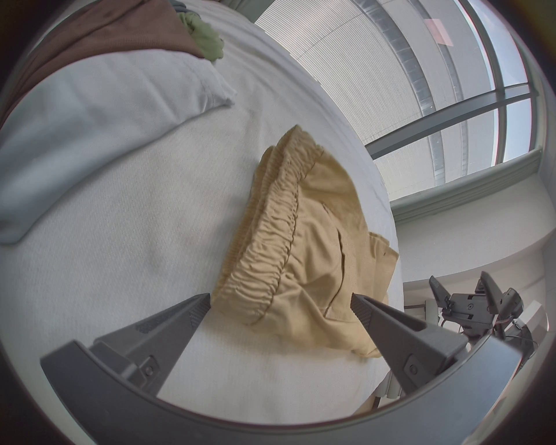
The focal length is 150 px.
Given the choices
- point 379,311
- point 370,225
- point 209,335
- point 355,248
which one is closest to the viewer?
point 379,311

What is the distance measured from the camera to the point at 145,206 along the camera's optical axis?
78 millimetres

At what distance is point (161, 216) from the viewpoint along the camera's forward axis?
0.09 m

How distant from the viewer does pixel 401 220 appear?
4.964 feet

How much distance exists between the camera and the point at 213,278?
0.324 ft

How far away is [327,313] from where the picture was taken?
10.0 centimetres

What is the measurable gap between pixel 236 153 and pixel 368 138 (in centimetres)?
146.7

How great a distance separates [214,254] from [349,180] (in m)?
0.16

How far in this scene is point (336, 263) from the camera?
0.348 ft

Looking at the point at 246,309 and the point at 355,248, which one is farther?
the point at 355,248

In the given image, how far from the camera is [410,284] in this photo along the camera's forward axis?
4.566 ft

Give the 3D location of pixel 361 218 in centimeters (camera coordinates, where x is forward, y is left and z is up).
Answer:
(23.2, -14.0, 0.9)

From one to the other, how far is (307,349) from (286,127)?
0.31 meters

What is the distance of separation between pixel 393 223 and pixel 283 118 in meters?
1.17

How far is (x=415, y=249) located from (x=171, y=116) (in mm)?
2167

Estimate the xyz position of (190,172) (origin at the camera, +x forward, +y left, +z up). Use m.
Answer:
(0.106, 0.069, 0.041)

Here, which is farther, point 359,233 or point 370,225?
point 370,225

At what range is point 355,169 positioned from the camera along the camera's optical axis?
1.454 feet

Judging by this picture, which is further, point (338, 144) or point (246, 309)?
point (338, 144)

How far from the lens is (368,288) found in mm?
242

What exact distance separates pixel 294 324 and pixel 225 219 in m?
0.09

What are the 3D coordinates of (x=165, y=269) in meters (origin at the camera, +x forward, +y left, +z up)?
(0.078, 0.071, -0.029)

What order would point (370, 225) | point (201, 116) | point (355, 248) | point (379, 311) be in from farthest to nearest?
point (370, 225) > point (355, 248) > point (201, 116) > point (379, 311)
